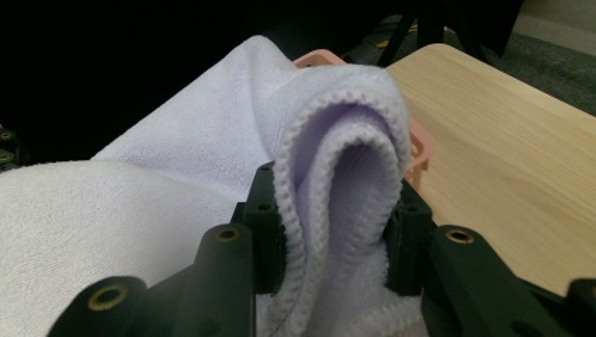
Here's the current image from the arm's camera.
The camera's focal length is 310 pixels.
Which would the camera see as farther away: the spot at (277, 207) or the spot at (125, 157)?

spot at (125, 157)

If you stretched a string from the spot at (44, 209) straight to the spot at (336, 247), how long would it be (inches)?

4

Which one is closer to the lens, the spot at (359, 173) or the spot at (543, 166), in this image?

spot at (359, 173)

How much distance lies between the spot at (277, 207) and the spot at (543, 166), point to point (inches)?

12

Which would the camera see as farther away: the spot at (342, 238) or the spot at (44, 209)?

spot at (44, 209)

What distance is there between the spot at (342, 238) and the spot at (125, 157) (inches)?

5

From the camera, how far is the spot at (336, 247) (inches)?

4

